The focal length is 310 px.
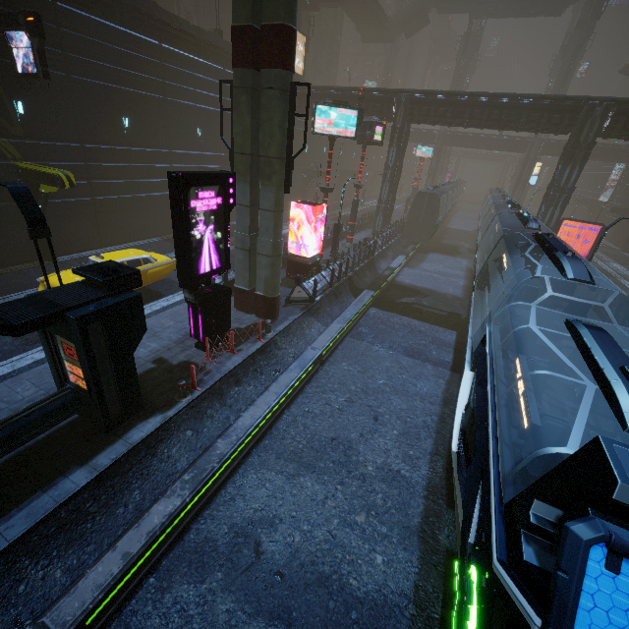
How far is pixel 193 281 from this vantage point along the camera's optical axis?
389 inches

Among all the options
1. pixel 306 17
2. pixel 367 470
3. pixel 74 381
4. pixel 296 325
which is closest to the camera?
pixel 74 381

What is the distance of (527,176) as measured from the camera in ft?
158

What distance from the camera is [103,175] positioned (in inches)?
748

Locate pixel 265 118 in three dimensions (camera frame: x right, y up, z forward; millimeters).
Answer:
(-1659, 6687, 10727)

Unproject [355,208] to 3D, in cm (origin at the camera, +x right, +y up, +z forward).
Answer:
(335, 867, 2580)

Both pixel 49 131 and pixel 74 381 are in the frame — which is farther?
pixel 49 131

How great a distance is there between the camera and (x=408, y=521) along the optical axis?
26.2 ft

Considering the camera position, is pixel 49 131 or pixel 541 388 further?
pixel 49 131

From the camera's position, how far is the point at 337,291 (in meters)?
18.8

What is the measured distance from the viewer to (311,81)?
54.4 m

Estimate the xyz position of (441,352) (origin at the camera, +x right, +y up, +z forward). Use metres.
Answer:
(6.25, -1.86, 15.45)

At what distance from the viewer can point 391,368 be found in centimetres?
1382

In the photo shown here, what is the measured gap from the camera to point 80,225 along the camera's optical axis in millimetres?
18828

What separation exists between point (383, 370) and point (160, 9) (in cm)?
2632

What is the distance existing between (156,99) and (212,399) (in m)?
21.0

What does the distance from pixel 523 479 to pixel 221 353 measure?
8.97 m

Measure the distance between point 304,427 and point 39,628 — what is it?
6.81 metres

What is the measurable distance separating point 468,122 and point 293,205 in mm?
21623

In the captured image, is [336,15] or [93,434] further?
[336,15]

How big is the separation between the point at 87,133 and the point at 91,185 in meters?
2.76

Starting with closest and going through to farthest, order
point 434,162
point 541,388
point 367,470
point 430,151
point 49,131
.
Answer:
1. point 541,388
2. point 367,470
3. point 49,131
4. point 430,151
5. point 434,162

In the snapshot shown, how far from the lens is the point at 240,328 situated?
13289 millimetres
